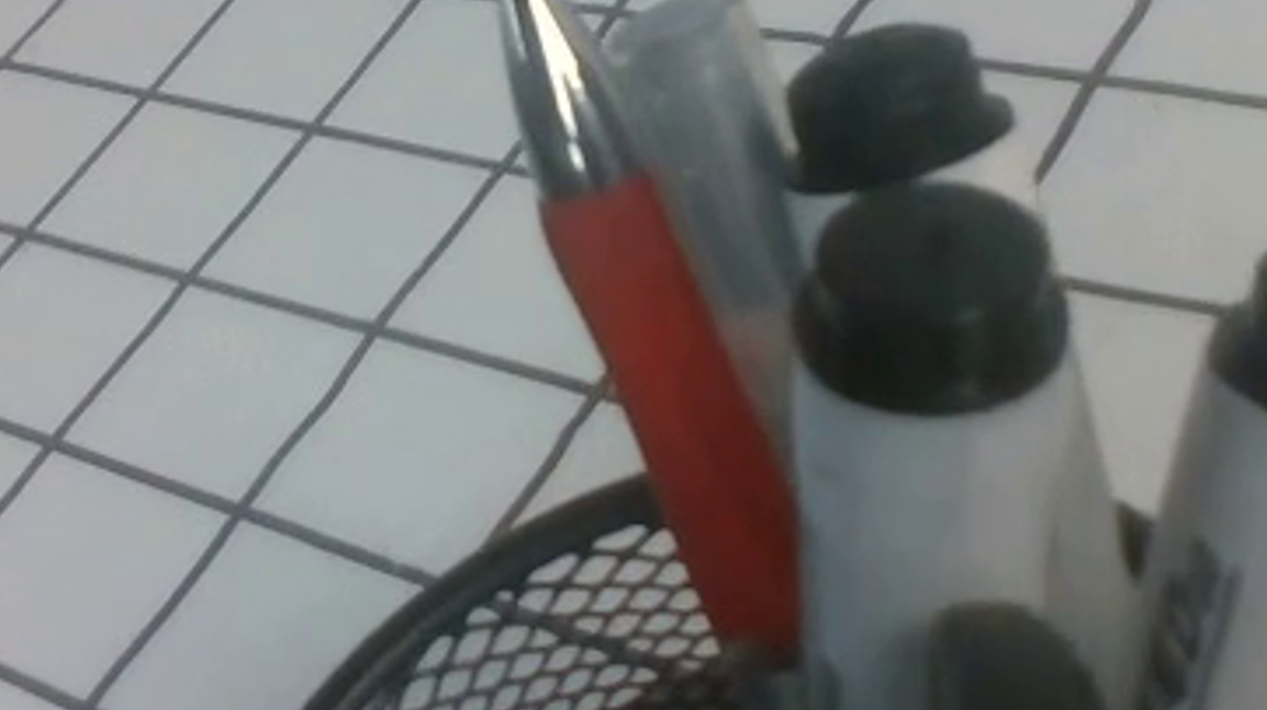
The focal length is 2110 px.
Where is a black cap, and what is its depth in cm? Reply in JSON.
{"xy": [890, 106], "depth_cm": 13.9}
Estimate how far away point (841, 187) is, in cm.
14.2
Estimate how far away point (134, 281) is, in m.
0.40
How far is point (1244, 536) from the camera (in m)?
0.12
